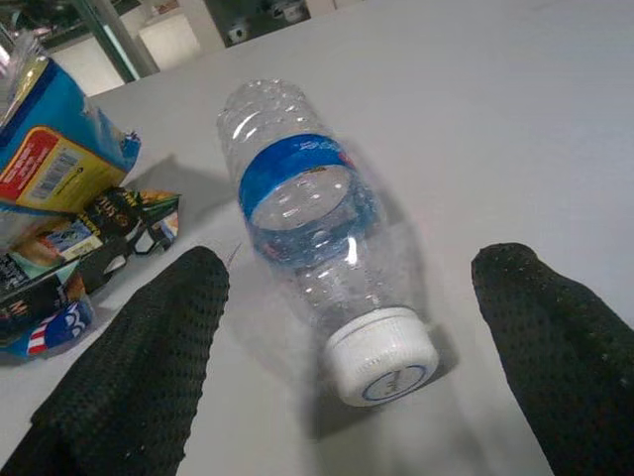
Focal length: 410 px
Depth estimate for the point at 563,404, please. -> The depth is 6.7 cm.
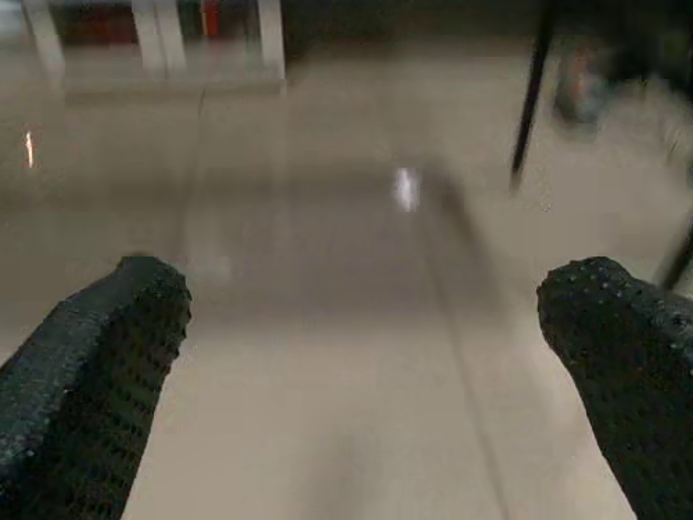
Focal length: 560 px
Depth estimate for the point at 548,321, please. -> The depth is 10.6 cm.
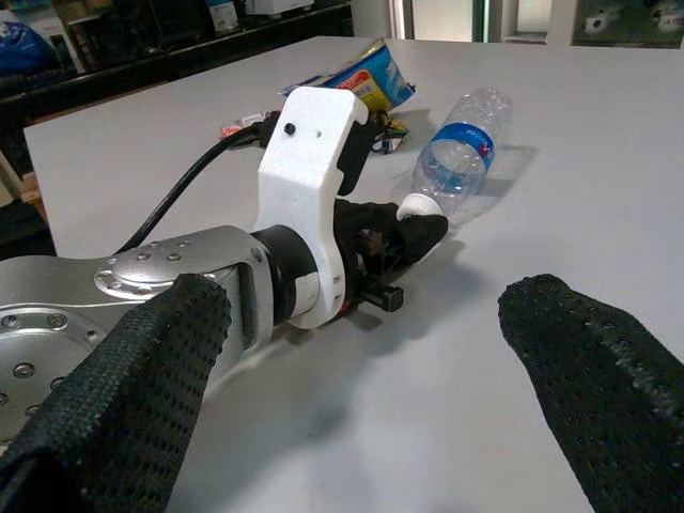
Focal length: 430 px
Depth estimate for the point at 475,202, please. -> The depth is 33.8 cm.
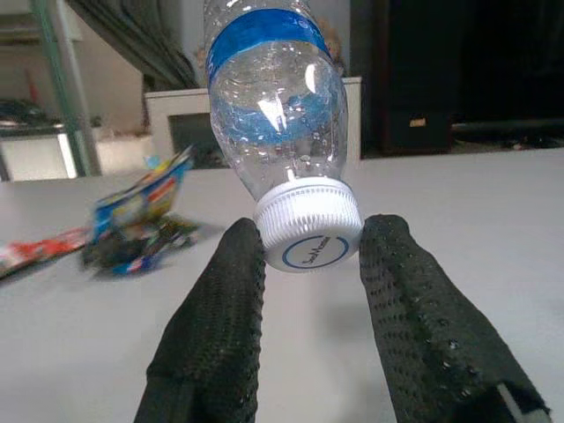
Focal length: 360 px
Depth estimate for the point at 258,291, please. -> The depth is 7.5 cm.
